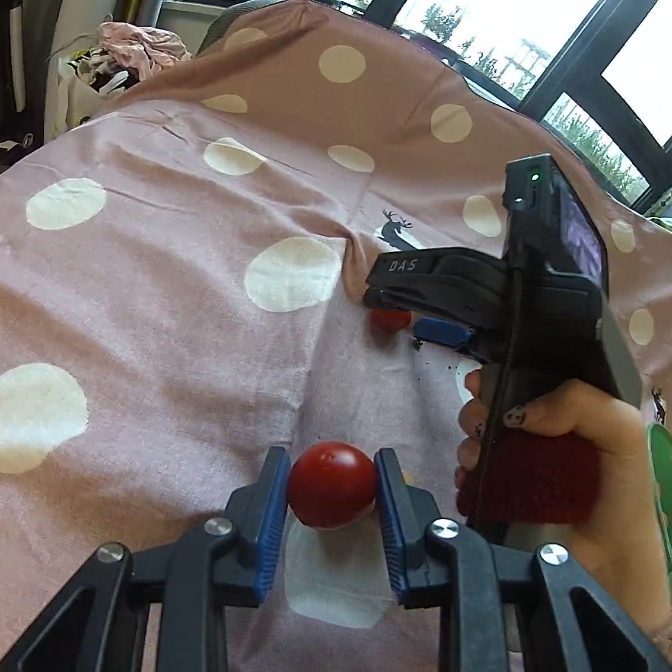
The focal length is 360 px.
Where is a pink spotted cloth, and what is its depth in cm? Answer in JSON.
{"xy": [128, 312], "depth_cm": 18.5}
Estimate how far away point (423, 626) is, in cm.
15.4
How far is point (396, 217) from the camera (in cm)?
38.2
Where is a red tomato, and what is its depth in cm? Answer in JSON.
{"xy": [333, 484], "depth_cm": 10.6}
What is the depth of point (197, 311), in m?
0.204
